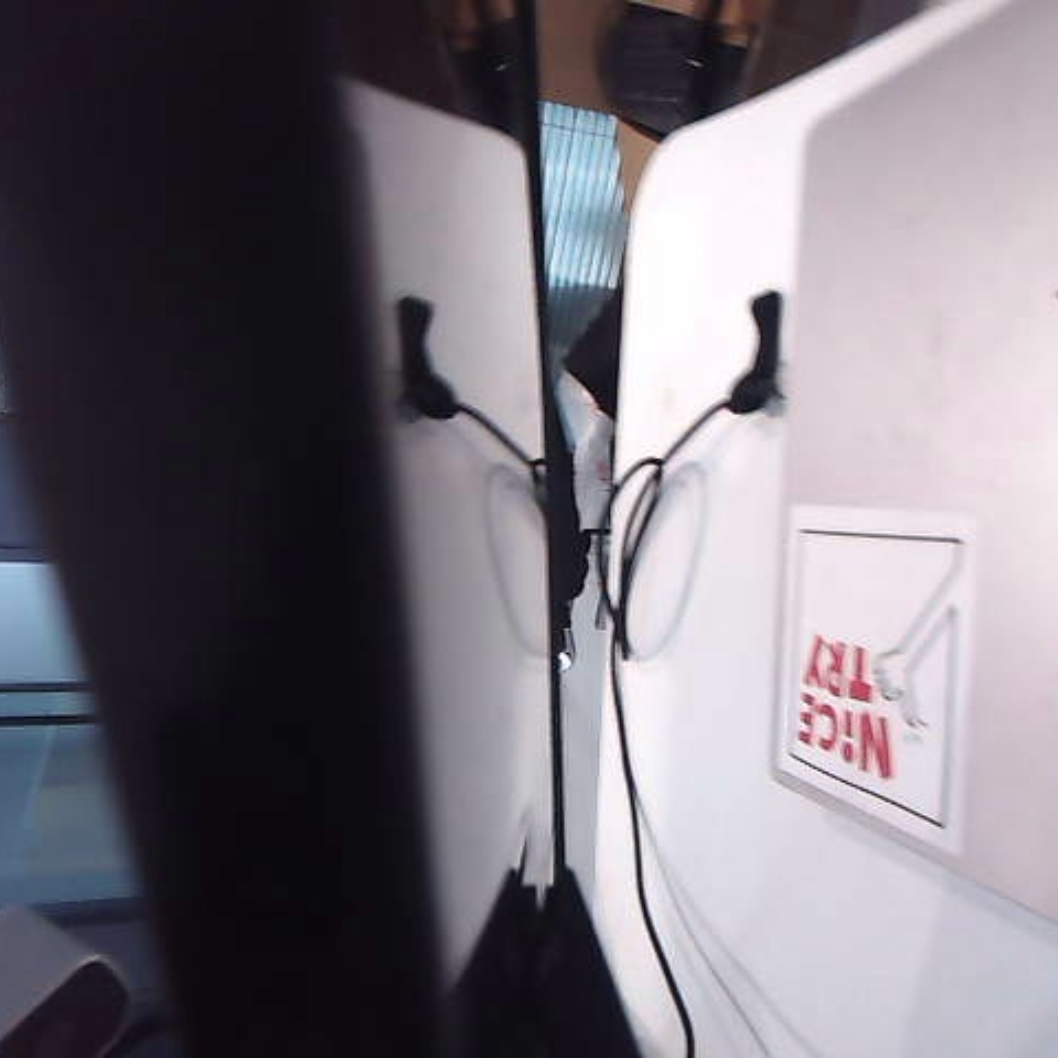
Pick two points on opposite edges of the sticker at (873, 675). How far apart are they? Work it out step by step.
Physical size ~ 8.9 cm
Edge pixels: (866, 812), (882, 512)
Size in the image = sqrt((882 - 866)**2 + (812 - 512)**2) = 300 px
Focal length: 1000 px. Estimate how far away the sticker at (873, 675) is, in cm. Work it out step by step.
Distance = focal length * physical size / size in the image = 1000 * 8.9 / 300 = 29.7 cm
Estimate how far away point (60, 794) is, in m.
2.990
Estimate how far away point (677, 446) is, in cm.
47.4
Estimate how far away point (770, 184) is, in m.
0.409
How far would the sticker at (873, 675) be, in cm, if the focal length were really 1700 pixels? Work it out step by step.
Distance = focal length * physical size / size in the image = 1700 * 8.9 / 300 = 50.4 cm
